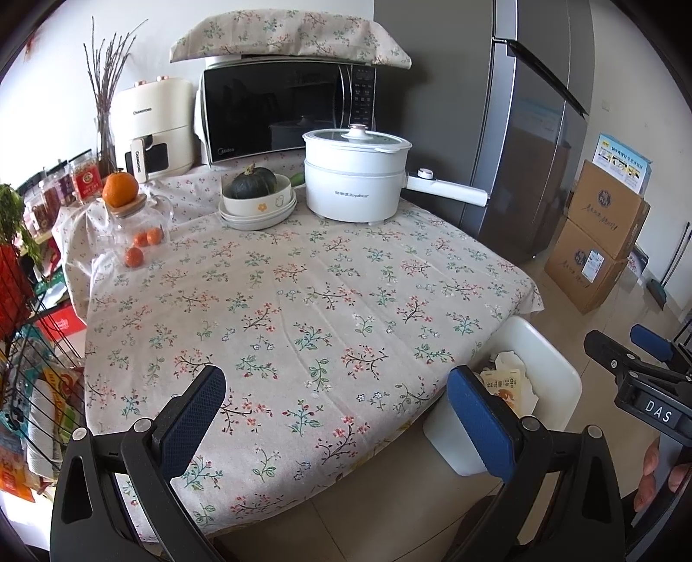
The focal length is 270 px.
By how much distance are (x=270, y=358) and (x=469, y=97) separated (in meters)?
0.746

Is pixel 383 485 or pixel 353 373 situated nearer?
pixel 353 373

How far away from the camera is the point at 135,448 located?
0.050m

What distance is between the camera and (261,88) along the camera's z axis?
18.02 inches

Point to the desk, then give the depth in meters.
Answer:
(303,303), 0.375 meters

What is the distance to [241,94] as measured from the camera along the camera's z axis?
17.53 inches

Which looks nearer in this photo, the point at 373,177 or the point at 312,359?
the point at 312,359

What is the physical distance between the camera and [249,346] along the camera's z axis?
31.2 centimetres

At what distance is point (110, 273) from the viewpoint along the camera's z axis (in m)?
0.397

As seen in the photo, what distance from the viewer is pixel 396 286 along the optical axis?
0.409m

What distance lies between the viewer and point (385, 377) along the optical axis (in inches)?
11.42

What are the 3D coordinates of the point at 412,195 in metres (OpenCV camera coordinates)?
(0.253, -0.329, 0.842)

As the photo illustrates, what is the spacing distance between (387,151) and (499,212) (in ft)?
1.445

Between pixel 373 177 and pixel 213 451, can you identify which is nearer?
pixel 213 451

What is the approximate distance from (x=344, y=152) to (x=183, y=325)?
1.297 ft

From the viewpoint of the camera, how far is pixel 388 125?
80.4 centimetres

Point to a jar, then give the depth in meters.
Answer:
[137, 229], 0.413 meters

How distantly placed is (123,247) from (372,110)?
2.303 ft

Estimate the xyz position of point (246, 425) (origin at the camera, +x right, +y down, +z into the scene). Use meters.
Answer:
(-0.095, 0.137, 0.237)

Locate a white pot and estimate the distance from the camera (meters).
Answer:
[356, 180], 0.472 meters
